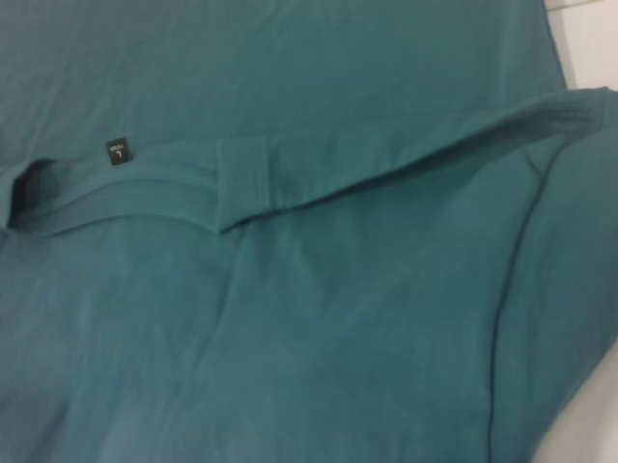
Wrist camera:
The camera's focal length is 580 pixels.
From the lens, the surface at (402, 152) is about 11 inches away.
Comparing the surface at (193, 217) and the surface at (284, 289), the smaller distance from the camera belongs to the surface at (284, 289).
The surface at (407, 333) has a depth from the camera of 9 inches.
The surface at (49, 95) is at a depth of 18 inches.
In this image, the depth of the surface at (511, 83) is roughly 11 inches.
